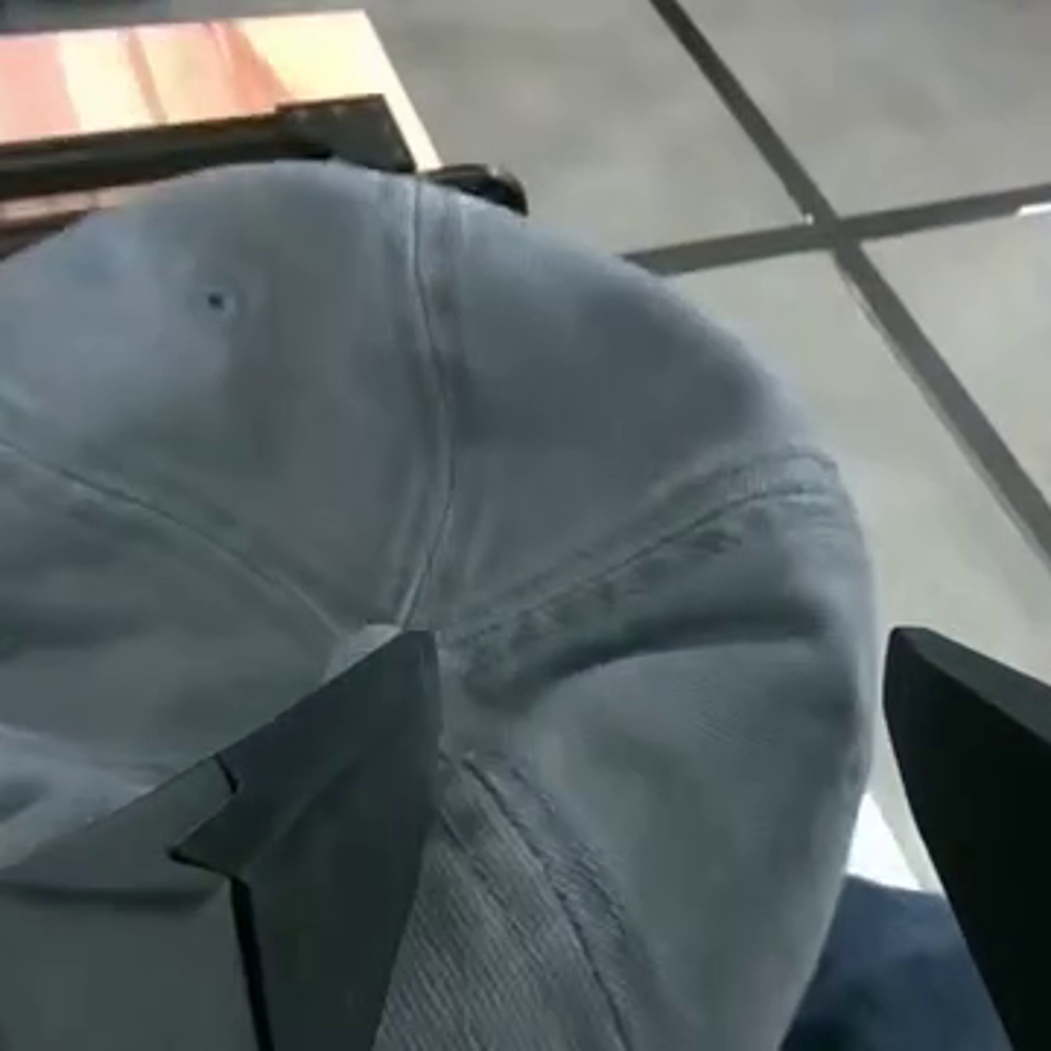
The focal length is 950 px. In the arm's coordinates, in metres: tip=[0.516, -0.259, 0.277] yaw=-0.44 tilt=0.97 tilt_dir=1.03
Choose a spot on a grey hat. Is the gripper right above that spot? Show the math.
Grey hat: pixel (305, 418)
Going straight down, the gripper lands at: (684, 681)
Gap right in the picture: about -0.053 m
Gap up in the picture: about 0.047 m
Picture right, in the arm's axes = (cos(yaw), sin(yaw)) = (cos(-0.44), sin(-0.44)) = (0.905, -0.426)
Picture up, in the arm's axes = (-sin(yaw), cos(yaw)) = (0.426, 0.905)
Move = gap right * picture right + gap up * picture up = -0.053 * (0.905, -0.426) + 0.047 * (0.426, 0.905) = (-0.028, 0.065) m
Goal = tip + move = (0.516, -0.259) + (-0.028, 0.065) = (0.488, -0.194) m
Length of the move = sqrt((-0.028)^2 + 0.065^2) = 0.071 m
Lined up (within 0.02 m)? 0.071 >= 0.02, so no
